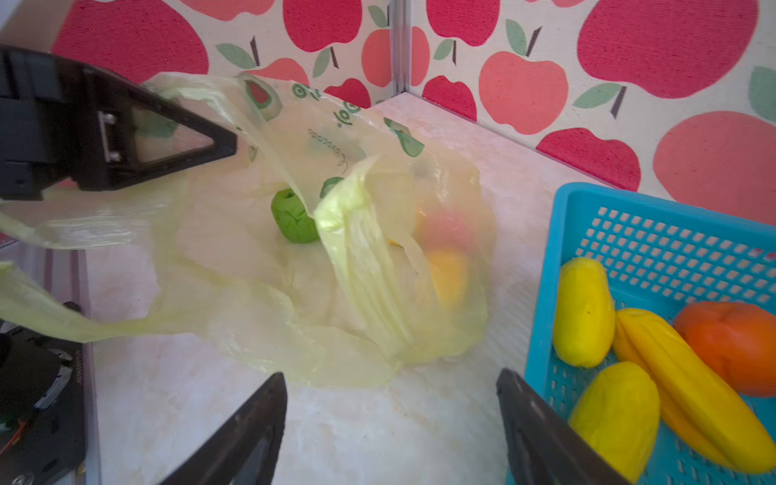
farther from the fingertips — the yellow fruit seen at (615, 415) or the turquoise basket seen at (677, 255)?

The turquoise basket

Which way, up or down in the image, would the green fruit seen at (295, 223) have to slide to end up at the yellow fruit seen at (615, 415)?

Down

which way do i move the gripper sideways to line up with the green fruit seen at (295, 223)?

Left

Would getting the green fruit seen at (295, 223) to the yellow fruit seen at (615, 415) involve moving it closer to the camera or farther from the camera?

Closer

